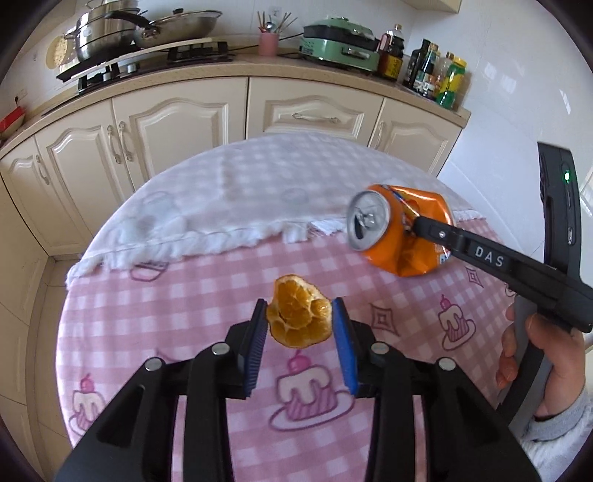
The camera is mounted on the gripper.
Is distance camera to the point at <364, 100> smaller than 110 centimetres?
yes

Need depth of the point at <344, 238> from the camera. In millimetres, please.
about 207 millimetres

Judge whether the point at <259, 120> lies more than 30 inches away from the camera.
no

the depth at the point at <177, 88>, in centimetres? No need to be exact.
about 42 centimetres

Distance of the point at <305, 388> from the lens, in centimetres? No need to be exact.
about 12 centimetres

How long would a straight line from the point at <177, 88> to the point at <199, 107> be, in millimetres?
about 91 millimetres

